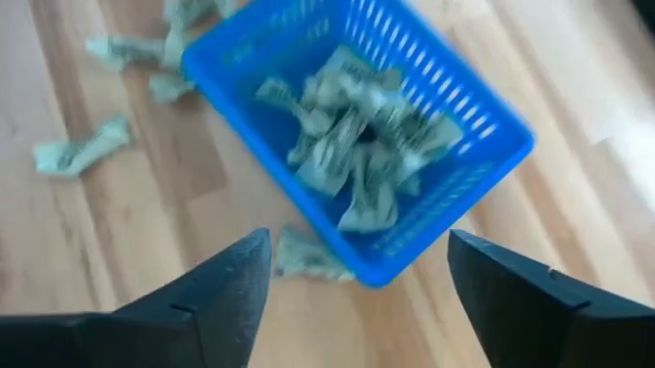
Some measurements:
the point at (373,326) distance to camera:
7.9 inches
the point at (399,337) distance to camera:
7.9 inches
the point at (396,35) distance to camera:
7.6 inches
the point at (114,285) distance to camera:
7.9 inches
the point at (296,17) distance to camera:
7.8 inches
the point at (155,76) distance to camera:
8.9 inches
